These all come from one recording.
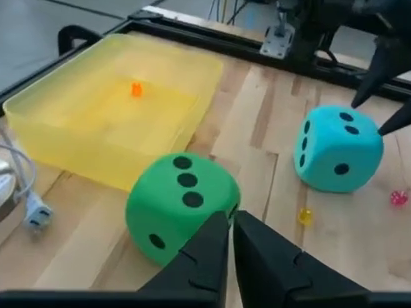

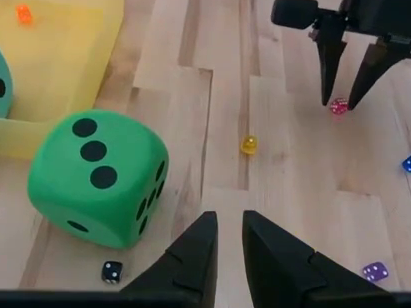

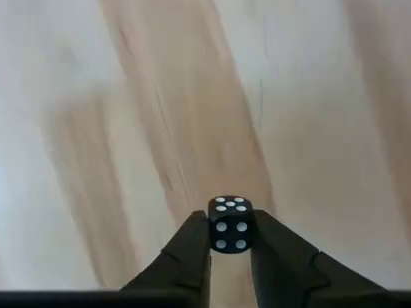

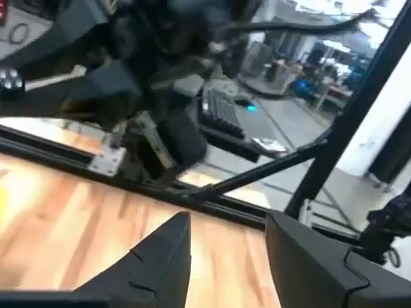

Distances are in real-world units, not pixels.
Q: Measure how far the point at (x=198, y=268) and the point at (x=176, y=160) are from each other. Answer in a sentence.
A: Taking depth into account, the point at (x=198, y=268) and the point at (x=176, y=160) are 36.1 cm apart.
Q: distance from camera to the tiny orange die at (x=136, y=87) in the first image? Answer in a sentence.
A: Along the camera's viewing axis, the tiny orange die at (x=136, y=87) in the first image is 49.8 cm out.
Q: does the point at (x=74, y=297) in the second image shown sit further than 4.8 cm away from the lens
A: no
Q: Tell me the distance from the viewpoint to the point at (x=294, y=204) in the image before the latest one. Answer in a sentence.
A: The distance from the camera to the point at (x=294, y=204) in the image before the latest one is 12.5 cm.
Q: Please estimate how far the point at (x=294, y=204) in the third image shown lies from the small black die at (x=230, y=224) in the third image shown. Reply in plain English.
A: Straight-line distance, the point at (x=294, y=204) in the third image shown to the small black die at (x=230, y=224) in the third image shown: 4.2 cm.
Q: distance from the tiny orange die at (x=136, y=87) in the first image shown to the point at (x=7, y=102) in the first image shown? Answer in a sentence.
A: From the tiny orange die at (x=136, y=87) in the first image shown to the point at (x=7, y=102) in the first image shown it is 20.1 cm.
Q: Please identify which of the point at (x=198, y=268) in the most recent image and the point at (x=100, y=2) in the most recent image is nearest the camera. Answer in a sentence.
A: In the comparison between the point at (x=198, y=268) in the most recent image and the point at (x=100, y=2) in the most recent image, the closer to the camera is the point at (x=100, y=2) in the most recent image.
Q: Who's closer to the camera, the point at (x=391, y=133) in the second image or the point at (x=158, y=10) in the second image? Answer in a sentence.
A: Of the point at (x=391, y=133) in the second image and the point at (x=158, y=10) in the second image, the shallower in depth is the point at (x=391, y=133) in the second image.
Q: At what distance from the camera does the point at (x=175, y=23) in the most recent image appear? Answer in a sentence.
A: The photo places the point at (x=175, y=23) in the most recent image at a depth of 19.9 cm.
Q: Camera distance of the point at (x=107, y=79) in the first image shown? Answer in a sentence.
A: In camera coordinates, the point at (x=107, y=79) in the first image shown has a depth of 51.1 cm.
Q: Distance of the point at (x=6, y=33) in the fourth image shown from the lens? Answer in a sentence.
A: The estimated depth of the point at (x=6, y=33) in the fourth image shown from the camera is 431.2 cm.
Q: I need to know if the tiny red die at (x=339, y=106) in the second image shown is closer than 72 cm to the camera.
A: yes
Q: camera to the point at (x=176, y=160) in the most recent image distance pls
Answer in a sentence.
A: The point at (x=176, y=160) in the most recent image appears at a camera distance of 21.6 cm.
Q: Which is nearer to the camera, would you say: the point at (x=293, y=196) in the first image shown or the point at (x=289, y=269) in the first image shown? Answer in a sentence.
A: When the point at (x=293, y=196) in the first image shown and the point at (x=289, y=269) in the first image shown are compared by distance to the camera, the closer is the point at (x=289, y=269) in the first image shown.
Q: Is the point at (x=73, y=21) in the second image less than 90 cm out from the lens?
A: yes
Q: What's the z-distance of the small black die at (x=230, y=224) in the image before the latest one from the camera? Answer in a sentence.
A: Measured from the camera, the small black die at (x=230, y=224) in the image before the latest one is 9.3 cm away.
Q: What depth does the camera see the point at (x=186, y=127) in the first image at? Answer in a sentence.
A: Looking through the camera, the point at (x=186, y=127) in the first image is about 40.8 cm away.
